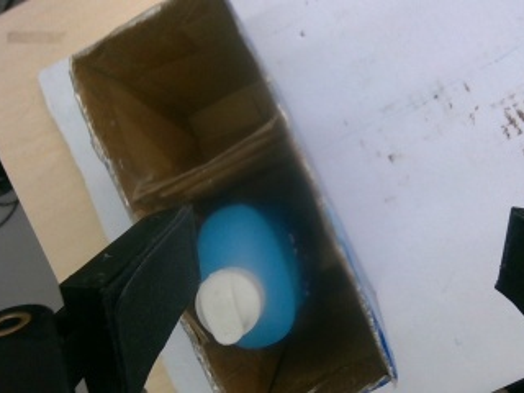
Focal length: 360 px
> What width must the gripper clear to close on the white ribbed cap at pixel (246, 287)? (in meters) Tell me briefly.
For the white ribbed cap at pixel (246, 287), the width is 0.030 m.
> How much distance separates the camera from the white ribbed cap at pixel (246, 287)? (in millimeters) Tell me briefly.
The white ribbed cap at pixel (246, 287) has a depth from the camera of 169 mm.
